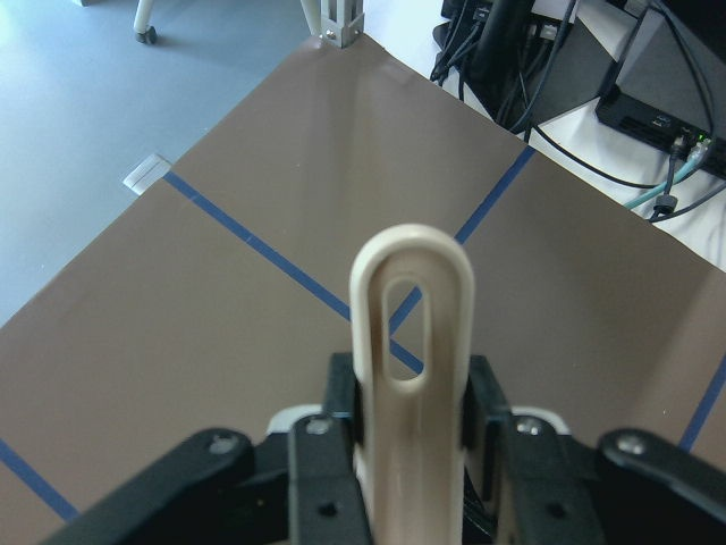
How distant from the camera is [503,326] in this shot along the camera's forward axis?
0.45 metres

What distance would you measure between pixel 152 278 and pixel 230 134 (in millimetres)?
159

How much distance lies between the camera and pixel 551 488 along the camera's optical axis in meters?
0.09

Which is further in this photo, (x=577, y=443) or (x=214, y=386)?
(x=214, y=386)

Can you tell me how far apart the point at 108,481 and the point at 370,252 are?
34.4 centimetres

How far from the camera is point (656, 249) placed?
48.9 cm

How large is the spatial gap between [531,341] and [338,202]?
20.8 cm

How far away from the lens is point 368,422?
0.14 m

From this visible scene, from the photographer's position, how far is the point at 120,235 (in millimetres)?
456

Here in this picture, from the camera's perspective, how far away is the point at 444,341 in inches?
5.65

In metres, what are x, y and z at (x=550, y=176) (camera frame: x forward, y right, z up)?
(0.512, 0.178, 0.092)

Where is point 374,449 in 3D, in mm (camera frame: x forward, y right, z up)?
(157, 2, -53)

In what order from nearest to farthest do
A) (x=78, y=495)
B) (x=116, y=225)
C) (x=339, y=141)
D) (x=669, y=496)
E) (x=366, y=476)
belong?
(x=669, y=496)
(x=366, y=476)
(x=78, y=495)
(x=116, y=225)
(x=339, y=141)

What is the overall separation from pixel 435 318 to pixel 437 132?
41.0 centimetres

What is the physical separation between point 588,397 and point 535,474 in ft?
1.24

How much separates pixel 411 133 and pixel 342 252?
148mm

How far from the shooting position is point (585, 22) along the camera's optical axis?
2.438 feet

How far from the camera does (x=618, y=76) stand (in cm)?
65.4

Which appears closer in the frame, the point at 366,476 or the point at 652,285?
the point at 366,476

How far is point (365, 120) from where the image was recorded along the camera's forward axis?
52.0 cm

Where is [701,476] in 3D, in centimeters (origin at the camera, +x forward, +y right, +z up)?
(9.2, 5.9, -3.6)

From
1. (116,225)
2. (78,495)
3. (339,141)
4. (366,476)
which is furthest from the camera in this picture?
(339,141)

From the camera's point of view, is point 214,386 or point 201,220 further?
point 201,220
